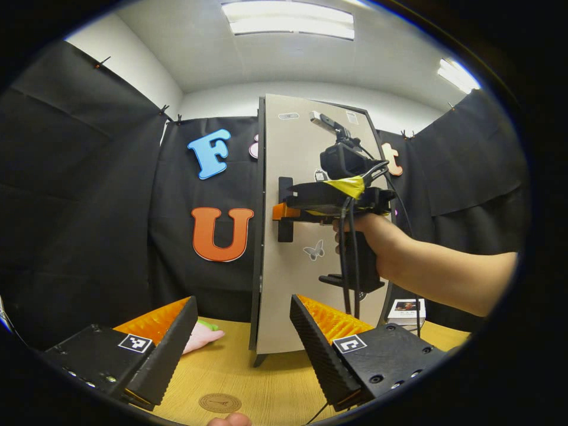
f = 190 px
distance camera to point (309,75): 1.445m.
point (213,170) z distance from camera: 0.899m.
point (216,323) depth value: 0.649m.
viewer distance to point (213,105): 1.446m.
